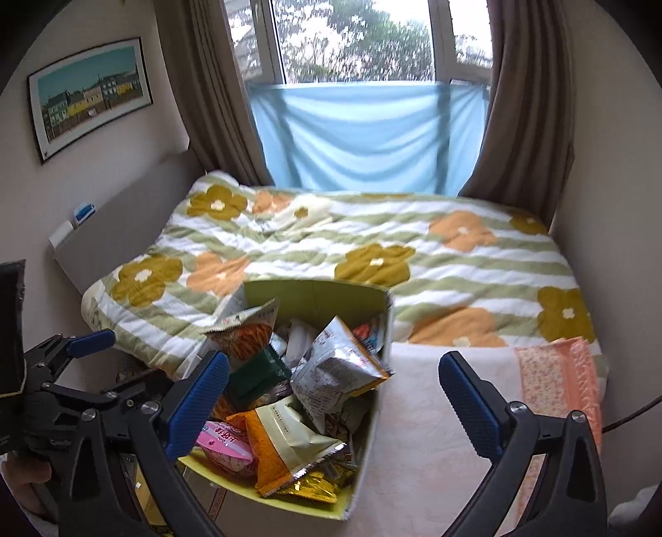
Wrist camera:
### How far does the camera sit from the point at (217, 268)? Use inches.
37.2 inches

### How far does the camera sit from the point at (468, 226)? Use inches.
37.5 inches

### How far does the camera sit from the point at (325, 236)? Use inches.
40.9 inches

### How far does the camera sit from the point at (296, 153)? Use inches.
56.9 inches

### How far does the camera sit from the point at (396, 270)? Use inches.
32.6 inches

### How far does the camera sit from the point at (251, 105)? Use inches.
48.8 inches

